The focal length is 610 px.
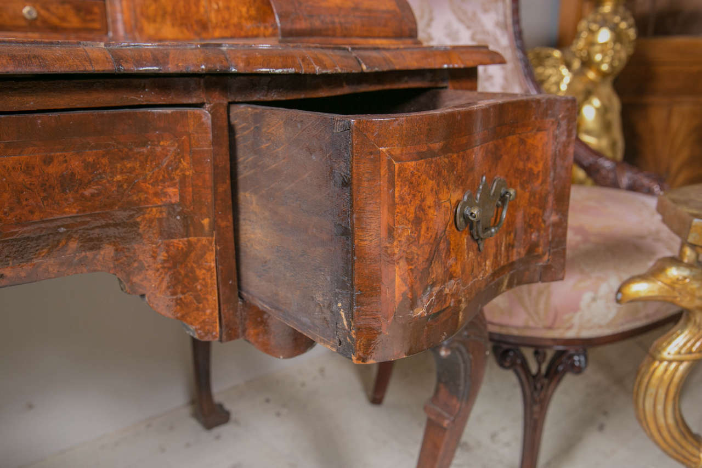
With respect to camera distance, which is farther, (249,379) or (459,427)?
(249,379)

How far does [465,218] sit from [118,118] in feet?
0.89

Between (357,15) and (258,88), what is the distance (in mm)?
203

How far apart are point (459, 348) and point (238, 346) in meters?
0.77

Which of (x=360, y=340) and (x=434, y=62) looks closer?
(x=360, y=340)

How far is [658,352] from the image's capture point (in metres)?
0.70

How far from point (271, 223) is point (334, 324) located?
10cm

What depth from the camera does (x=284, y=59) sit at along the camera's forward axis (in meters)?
0.48

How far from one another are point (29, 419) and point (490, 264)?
920 mm

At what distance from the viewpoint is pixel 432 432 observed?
73 centimetres

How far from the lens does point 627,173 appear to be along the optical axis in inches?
46.3

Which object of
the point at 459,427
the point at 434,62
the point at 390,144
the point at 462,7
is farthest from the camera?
the point at 462,7

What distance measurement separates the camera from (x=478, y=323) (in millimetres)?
715

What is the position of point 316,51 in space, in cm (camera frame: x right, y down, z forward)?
(-3, -15, 51)

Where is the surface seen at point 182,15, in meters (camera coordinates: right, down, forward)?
(-0.17, -0.23, 0.63)

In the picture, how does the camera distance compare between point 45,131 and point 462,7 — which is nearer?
point 45,131

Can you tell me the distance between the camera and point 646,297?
67cm

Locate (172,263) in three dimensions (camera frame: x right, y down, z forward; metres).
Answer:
(-0.15, 0.02, 0.50)

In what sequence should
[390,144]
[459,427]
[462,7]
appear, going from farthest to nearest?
[462,7], [459,427], [390,144]

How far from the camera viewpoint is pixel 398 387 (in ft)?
4.50

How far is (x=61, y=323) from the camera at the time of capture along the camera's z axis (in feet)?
3.50

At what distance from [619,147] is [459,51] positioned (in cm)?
113

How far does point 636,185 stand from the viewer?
117 cm
